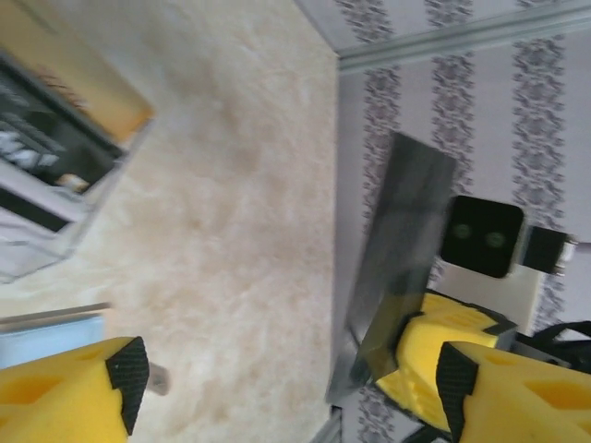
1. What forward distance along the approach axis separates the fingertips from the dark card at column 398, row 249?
Approx. 3.3 cm.
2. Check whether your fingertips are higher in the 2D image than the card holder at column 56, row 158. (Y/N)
N.
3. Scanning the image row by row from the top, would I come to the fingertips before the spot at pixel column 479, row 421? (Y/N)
Y.
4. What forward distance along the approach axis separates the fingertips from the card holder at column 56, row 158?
Approx. 12.1 cm.
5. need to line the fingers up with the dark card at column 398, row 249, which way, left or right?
Right.
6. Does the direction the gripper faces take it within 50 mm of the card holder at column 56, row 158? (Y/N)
N.
